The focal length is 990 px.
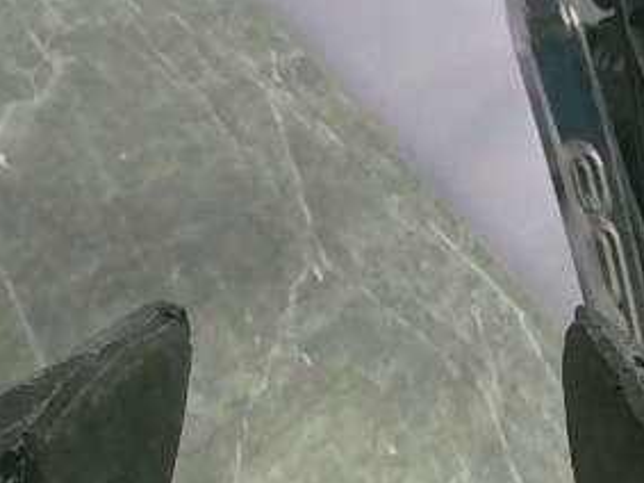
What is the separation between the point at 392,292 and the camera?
637 mm

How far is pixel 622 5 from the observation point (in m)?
0.16

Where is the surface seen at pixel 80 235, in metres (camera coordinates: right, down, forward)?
(-0.119, -0.003, 0.504)

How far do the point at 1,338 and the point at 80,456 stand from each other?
1.145ft

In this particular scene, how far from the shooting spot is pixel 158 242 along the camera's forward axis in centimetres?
53.5

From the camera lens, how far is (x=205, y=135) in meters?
0.63

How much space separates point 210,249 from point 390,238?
168mm

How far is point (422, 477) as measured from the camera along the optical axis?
1.757ft

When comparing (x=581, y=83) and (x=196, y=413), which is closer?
(x=581, y=83)

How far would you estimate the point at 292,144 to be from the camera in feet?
2.26

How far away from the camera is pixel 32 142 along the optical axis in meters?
0.53

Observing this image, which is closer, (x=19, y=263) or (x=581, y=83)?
(x=581, y=83)

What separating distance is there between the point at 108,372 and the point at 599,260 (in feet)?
0.25

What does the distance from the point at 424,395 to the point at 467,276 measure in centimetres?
15.2

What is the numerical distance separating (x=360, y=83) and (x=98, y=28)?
0.27 metres

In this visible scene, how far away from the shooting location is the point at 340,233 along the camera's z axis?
0.65 metres

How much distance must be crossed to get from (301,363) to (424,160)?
334mm

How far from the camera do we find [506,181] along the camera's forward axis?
0.80 meters

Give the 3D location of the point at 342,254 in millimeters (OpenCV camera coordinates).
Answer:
(15, 8, 632)

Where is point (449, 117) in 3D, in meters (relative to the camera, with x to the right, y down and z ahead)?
(0.107, -0.103, 0.806)
